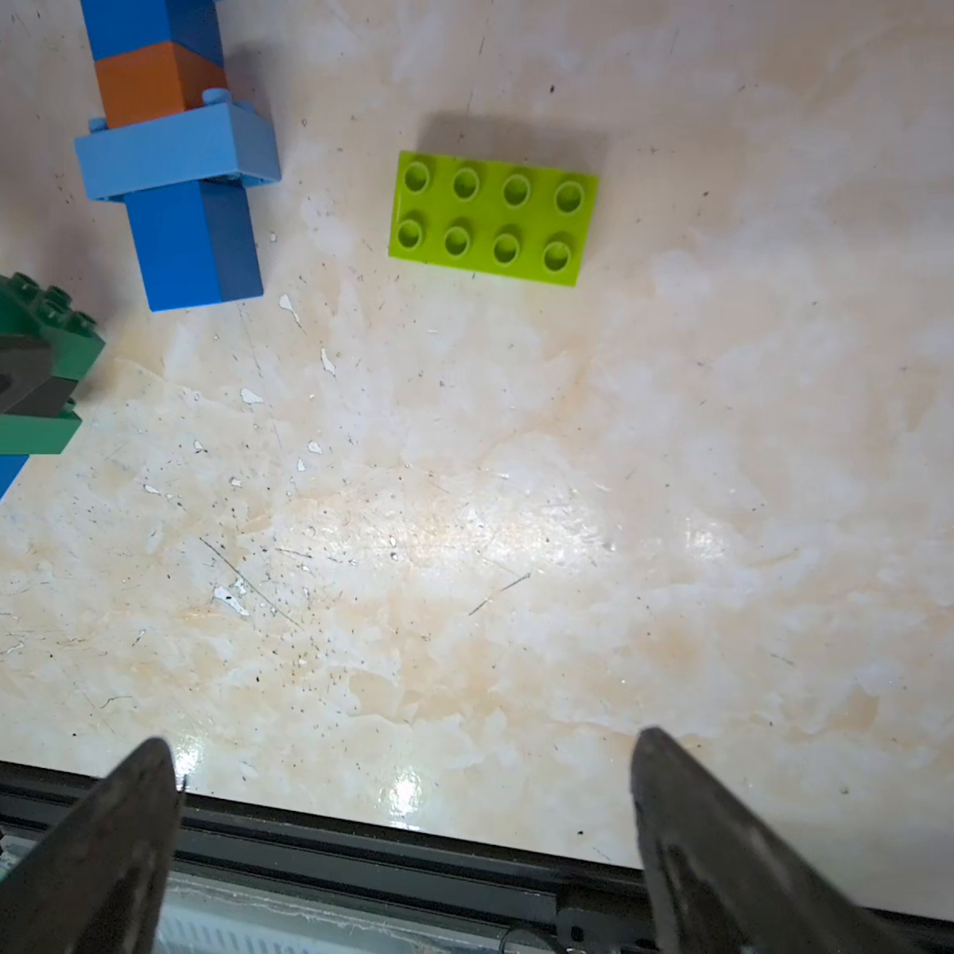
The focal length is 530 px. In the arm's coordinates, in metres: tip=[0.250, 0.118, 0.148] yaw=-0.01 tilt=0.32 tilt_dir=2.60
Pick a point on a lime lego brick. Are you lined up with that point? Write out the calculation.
Lime lego brick: at (478, 216)
Spot straight below the gripper: (494, 489)
Offset right in the image ≈ -0.009 m
Offset up in the image ≈ 0.096 m
Image right, in the arm's axes = (cos(yaw), sin(yaw)) = (cos(-0.01), sin(-0.01)) = (1.000, -0.010)
Image up, in the arm's axes = (-sin(yaw), cos(yaw)) = (0.010, 1.000)
Move = offset right × image right + offset up × image up = -0.009 × (1.000, -0.010) + 0.096 × (0.010, 1.000) = (-0.008, 0.096) m
Goal = tip + move = (0.250, 0.118) + (-0.008, 0.096) = (0.242, 0.214) m
Length of the move = √((-0.008)² + 0.096²) = 0.096 m
Lined up (within 0.02 m)? 0.096 ≥ 0.02, so no
